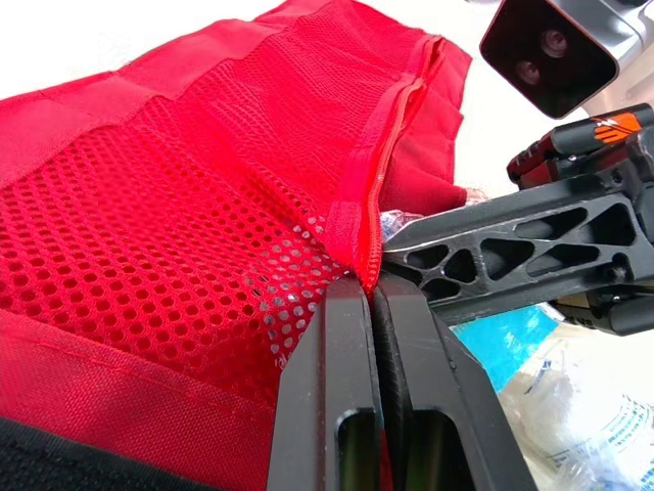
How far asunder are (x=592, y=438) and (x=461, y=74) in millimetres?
266

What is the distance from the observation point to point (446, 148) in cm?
23.3

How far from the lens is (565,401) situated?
14.7 centimetres

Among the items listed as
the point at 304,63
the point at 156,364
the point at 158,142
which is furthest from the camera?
the point at 304,63

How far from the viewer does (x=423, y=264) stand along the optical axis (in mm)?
98

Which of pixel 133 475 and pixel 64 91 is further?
pixel 64 91

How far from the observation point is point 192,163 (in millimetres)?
135

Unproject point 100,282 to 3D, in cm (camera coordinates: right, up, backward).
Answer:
(-5.2, -0.8, -9.1)

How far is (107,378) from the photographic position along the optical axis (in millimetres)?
78

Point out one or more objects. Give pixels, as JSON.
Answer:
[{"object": "zipper", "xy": [392, 133]}, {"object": "mesh pocket", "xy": [173, 225]}]

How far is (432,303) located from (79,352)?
7.8cm

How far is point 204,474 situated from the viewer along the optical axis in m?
0.078

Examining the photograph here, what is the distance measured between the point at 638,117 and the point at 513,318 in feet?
0.218

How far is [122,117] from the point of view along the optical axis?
13.8 cm

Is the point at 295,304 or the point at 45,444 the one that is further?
the point at 295,304

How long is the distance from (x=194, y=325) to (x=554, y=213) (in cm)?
9.3

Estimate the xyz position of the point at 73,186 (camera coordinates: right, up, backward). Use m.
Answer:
(-0.071, 0.017, -0.110)

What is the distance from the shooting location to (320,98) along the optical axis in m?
0.175
